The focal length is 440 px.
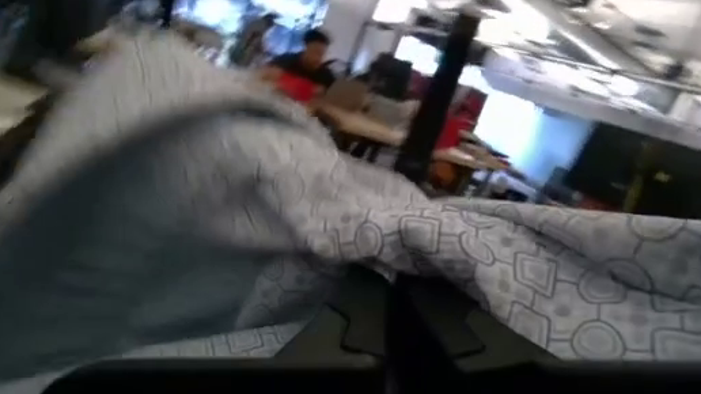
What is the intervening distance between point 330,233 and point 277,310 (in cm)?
2.4

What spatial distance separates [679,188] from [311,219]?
2.447m

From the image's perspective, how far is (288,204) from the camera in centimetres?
10.4

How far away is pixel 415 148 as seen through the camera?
1.677m

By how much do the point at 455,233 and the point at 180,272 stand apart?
7.4 centimetres

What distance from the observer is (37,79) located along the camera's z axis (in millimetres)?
763

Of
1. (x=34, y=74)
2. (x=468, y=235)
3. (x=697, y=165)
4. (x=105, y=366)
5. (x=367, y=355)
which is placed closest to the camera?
(x=105, y=366)

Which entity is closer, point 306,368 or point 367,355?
point 306,368

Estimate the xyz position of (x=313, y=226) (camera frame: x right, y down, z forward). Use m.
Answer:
(-0.008, 0.007, 0.098)

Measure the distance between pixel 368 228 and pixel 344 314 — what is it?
0.023 meters

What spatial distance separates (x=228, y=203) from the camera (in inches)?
4.35

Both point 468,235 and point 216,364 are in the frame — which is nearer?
point 216,364

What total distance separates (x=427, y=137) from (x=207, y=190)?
5.209 feet

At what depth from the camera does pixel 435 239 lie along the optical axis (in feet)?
0.271

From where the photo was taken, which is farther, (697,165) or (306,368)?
(697,165)

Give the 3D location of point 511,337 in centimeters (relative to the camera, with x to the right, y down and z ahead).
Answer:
(2.3, 2.0, 6.4)

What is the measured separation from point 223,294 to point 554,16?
4.690 m

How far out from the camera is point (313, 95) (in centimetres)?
237.8

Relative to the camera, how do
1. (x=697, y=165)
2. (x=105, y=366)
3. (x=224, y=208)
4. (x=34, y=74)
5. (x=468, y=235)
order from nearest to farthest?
(x=105, y=366) → (x=468, y=235) → (x=224, y=208) → (x=34, y=74) → (x=697, y=165)

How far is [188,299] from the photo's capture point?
0.114 metres

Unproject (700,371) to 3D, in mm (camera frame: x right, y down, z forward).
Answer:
(28, 14, 35)

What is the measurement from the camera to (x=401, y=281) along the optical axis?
8.5 centimetres

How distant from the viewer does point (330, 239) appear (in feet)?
0.310
